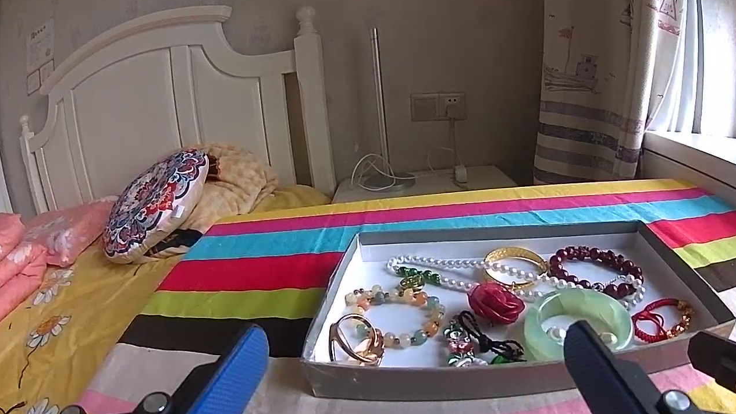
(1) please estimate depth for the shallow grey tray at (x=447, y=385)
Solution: 18.4 centimeters
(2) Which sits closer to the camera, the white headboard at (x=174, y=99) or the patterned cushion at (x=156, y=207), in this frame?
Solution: The patterned cushion
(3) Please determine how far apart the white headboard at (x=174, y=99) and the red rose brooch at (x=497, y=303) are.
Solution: 119.5 centimeters
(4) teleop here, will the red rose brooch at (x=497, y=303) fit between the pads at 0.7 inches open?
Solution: No
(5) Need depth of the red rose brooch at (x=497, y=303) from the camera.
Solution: 24.0 centimeters
